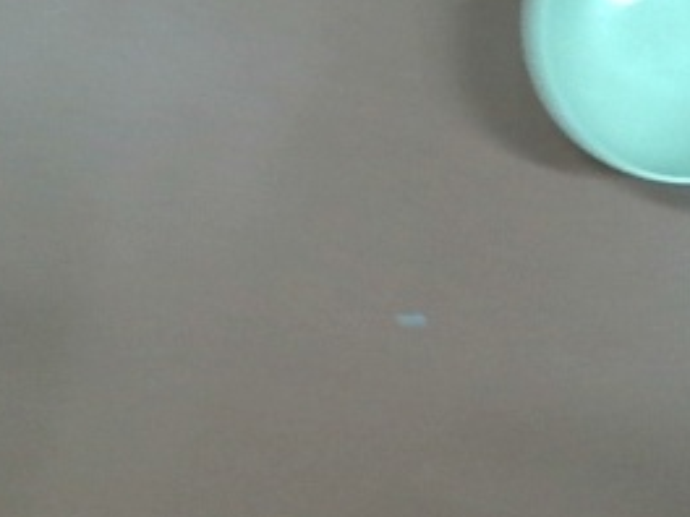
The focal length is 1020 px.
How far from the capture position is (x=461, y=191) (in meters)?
0.492

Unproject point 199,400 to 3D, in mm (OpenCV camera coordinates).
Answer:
(-71, 70, 500)

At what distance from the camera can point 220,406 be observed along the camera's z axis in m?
0.499

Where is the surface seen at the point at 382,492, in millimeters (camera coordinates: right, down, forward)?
(19, 114, 497)

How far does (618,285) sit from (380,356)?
120 mm

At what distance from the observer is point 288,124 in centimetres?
49.5

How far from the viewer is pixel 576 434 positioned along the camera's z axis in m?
0.491

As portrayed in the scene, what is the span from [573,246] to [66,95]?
259 millimetres

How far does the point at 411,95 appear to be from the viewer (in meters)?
0.492

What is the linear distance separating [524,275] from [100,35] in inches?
9.38

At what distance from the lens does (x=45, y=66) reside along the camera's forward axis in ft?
1.638

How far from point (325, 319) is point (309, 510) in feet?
0.309

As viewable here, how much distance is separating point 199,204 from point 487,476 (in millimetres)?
193

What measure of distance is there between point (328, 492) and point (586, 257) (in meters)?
0.170

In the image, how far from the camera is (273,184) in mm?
496

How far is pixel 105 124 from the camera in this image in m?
0.499

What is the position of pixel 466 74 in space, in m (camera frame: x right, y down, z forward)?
(0.059, -0.089, 0.490)

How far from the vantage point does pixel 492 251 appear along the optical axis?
0.492 m
